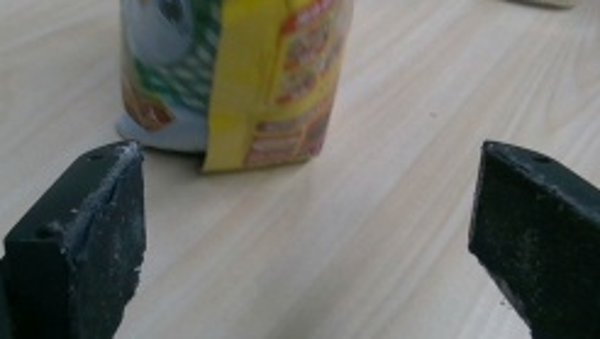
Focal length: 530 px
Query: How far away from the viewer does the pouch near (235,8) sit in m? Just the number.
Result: 0.124
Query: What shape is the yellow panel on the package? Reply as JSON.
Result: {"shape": "rectangular"}
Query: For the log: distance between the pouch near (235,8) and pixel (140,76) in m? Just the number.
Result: 0.050
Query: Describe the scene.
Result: A colourful printed package stands on a pale surface with a wood-like grain, with its top out of view. Two dark gripper fingers, scuffed along their edges, reach in from the left and right. Part of another object is just visible at the top right edge.
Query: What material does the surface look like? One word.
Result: Wood
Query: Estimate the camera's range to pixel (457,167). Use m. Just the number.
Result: 0.221
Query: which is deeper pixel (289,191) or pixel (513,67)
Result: pixel (513,67)
